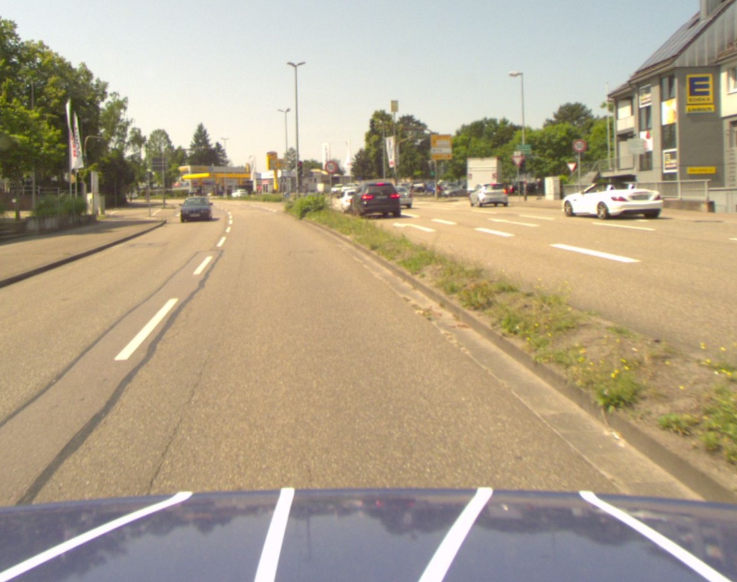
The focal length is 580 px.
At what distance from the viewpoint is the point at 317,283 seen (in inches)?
407

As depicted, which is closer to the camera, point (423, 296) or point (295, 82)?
point (423, 296)

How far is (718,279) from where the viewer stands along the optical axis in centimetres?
937

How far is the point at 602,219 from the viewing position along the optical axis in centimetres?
2183

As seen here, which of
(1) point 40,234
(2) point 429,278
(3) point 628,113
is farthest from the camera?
(3) point 628,113

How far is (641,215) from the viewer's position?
19.8 meters

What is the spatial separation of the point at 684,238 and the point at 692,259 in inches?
153

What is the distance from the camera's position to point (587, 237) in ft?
52.7

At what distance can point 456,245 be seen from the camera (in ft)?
49.0

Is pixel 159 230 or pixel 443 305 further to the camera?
pixel 159 230

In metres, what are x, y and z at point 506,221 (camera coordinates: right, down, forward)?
(4.91, -2.73, 22.53)

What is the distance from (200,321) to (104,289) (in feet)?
12.3

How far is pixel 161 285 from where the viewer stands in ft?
34.4

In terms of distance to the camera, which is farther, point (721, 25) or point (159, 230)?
point (721, 25)

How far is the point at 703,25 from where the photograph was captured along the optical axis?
3486cm

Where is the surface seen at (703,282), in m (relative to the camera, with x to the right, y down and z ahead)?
(4.64, -0.22, 9.16)

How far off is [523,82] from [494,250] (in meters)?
36.8

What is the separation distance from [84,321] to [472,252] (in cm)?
846

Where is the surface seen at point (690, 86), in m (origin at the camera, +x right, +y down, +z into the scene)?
(18.24, -12.07, 35.31)

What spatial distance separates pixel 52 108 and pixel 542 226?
189 feet

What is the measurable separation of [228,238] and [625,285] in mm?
14448

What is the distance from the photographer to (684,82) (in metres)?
35.3

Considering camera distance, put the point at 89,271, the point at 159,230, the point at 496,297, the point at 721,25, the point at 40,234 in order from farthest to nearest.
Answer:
the point at 721,25 → the point at 159,230 → the point at 40,234 → the point at 89,271 → the point at 496,297
